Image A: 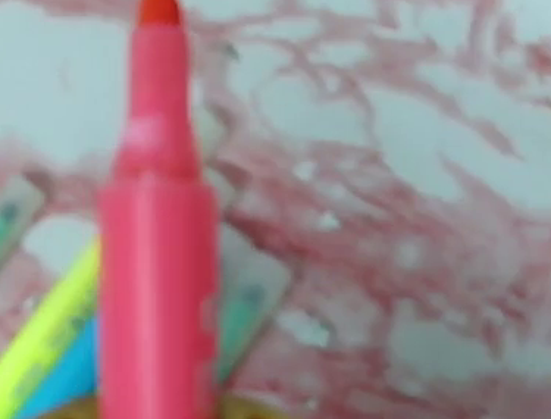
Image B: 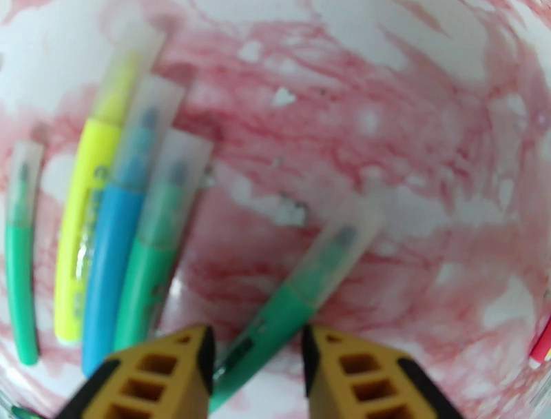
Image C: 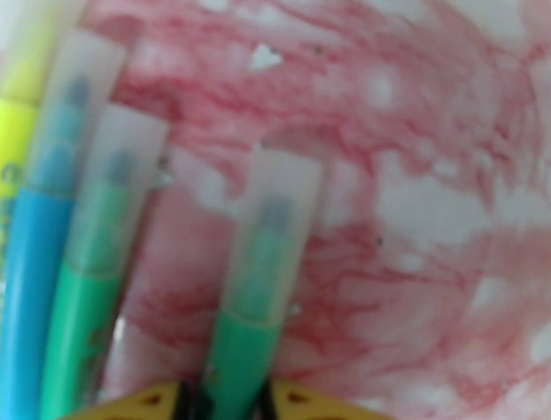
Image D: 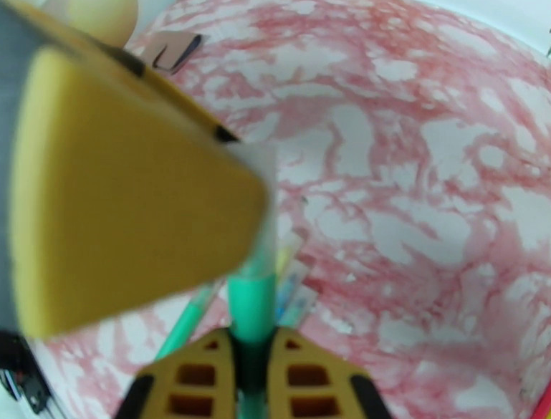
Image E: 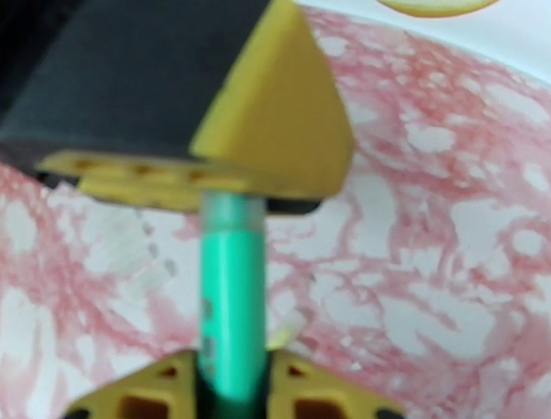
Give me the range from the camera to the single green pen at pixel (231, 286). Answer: 7.8 cm.
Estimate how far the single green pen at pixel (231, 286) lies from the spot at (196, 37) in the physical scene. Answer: 4.8 cm.
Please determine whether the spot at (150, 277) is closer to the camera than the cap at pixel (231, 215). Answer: No.
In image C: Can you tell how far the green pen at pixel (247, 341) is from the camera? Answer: 7.8 cm.
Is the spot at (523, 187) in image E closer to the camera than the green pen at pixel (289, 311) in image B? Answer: No.
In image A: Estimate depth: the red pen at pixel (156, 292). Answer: 7.0 cm.
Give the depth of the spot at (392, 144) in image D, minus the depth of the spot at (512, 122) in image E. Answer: -9.8 cm.
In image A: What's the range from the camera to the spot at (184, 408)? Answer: 7.1 cm.
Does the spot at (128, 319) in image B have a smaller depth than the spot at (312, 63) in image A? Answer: Yes.
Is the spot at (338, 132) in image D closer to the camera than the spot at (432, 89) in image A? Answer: No.
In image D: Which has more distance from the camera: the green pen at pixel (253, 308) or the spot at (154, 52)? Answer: The spot at (154, 52).
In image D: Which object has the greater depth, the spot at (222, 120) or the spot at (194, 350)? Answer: The spot at (222, 120).
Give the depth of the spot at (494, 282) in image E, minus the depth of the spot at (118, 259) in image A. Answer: 18.2 cm.
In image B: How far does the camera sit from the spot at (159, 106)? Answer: 8.1 cm.
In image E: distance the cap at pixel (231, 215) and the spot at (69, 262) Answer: 29.7 cm.
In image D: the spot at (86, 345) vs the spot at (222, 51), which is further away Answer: The spot at (222, 51).
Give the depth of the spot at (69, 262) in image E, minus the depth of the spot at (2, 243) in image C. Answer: 24.8 cm.
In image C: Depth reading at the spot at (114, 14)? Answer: 7.4 cm.
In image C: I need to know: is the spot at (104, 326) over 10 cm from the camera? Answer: No.
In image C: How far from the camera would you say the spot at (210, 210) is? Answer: 8.4 cm.
